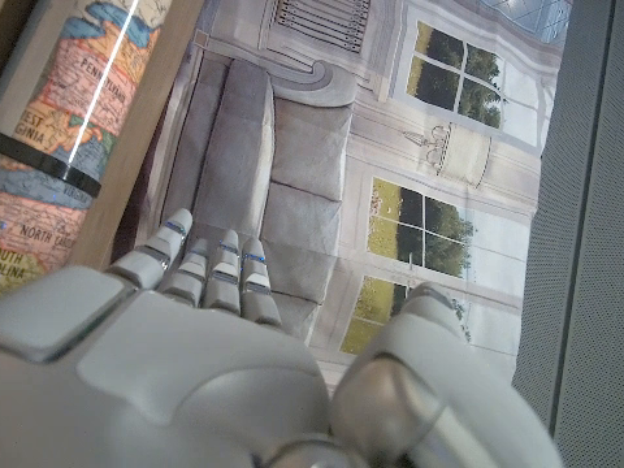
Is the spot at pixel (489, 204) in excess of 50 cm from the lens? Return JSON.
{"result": true}
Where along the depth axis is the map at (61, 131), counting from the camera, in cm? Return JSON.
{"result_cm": 14.1}
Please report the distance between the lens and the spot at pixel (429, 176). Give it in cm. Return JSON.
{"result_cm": 71.1}
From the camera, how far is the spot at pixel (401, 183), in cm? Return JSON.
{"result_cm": 67.2}
